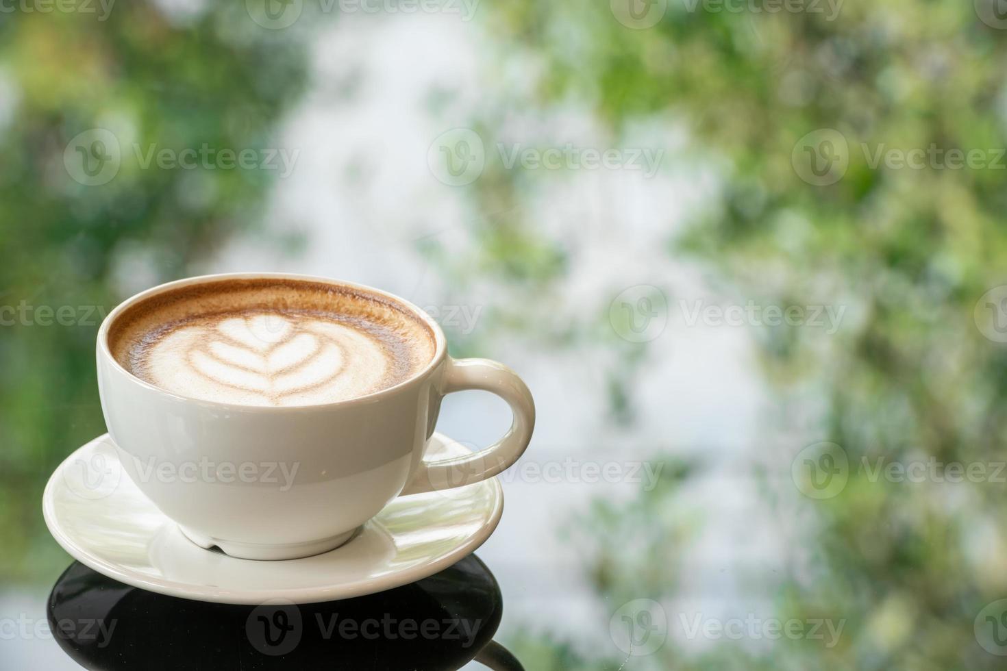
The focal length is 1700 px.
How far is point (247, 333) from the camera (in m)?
0.584
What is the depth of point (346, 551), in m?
0.550
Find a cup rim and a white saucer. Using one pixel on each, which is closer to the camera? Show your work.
Cup rim: at (273, 276), depth ≈ 60.8 cm
White saucer: at (227, 578), depth ≈ 52.3 cm
Depths: 52.3 < 60.8
Closer to the camera: white saucer
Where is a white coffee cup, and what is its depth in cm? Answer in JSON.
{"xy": [296, 448], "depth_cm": 51.4}
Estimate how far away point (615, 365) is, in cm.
74.1
